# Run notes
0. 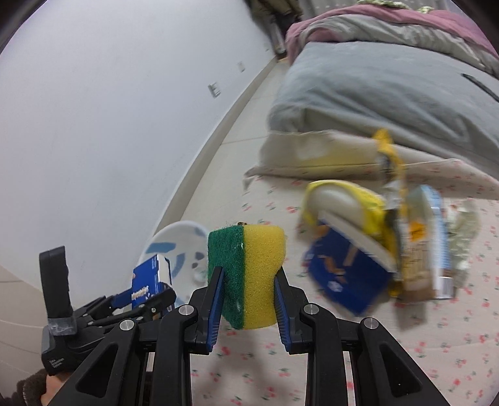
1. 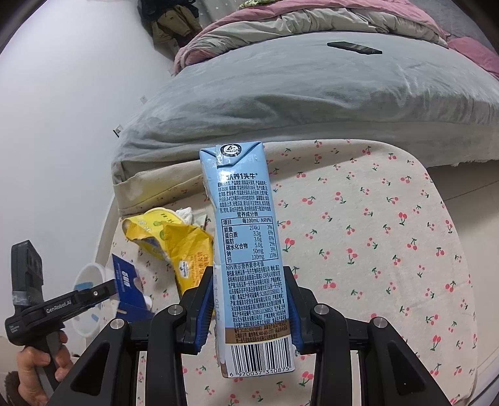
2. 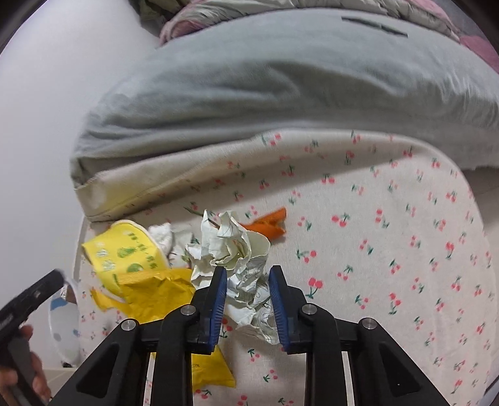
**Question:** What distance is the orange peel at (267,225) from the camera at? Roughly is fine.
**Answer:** ~18 centimetres

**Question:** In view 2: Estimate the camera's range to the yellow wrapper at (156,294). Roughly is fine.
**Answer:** ~14 centimetres

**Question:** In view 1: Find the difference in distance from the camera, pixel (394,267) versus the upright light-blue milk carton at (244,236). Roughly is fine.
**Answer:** ~8 centimetres

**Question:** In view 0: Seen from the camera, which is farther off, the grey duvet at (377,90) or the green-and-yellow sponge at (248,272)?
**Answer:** the grey duvet

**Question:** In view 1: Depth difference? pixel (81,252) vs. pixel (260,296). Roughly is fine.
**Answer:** ~57 centimetres

